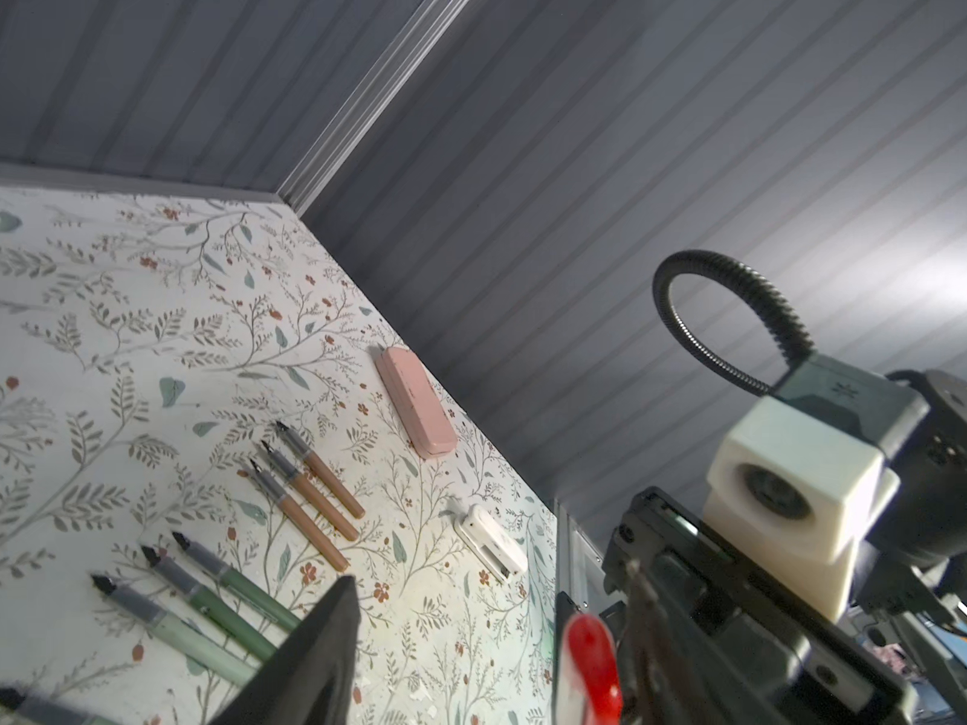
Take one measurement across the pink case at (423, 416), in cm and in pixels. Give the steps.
Physical size: about 16.6 cm
Opposite edges: (390, 347), (442, 456)
Apparent size = sqrt((442 - 390)^2 + (456 - 347)^2) = 121 px
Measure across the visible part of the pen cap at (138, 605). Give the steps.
Physical size: about 2.9 cm
Opposite edges: (114, 590), (159, 619)
Apparent size = sqrt((159 - 114)^2 + (619 - 590)^2) = 54 px
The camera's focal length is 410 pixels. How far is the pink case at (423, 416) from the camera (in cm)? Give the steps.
Distance from the camera = focal length * physical size / apparent size = 410 * 16.6 / 121 = 56.2 cm
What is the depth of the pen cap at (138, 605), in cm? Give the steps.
Distance from the camera = focal length * physical size / apparent size = 410 * 2.9 / 54 = 22.0 cm
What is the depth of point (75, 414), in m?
0.28
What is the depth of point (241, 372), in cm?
40.3
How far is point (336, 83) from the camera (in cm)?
59.5
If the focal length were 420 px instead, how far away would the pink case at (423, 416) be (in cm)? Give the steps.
Distance from the camera = focal length * physical size / apparent size = 420 * 16.6 / 121 = 57.6 cm
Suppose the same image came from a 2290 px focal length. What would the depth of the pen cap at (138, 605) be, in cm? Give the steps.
Distance from the camera = focal length * physical size / apparent size = 2290 * 2.9 / 54 = 123.0 cm
